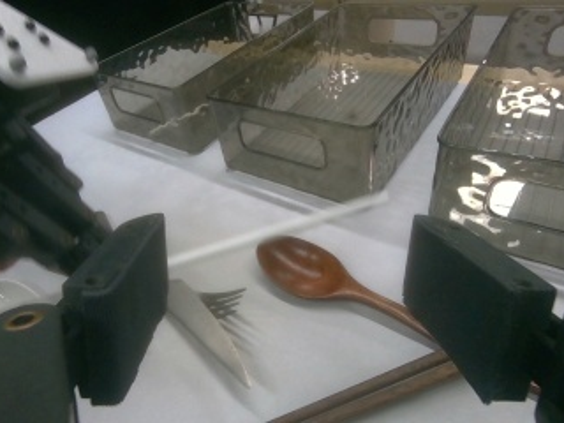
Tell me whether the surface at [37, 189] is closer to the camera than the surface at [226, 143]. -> Yes.
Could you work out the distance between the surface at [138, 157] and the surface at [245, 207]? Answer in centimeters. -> Roughly 16.2 centimetres.
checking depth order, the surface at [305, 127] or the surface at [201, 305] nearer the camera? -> The surface at [201, 305].
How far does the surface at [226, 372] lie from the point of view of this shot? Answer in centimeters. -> Roughly 22.4 centimetres.
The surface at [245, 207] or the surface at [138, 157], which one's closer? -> The surface at [245, 207].
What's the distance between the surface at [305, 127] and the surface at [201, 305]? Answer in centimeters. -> Roughly 14.5 centimetres.
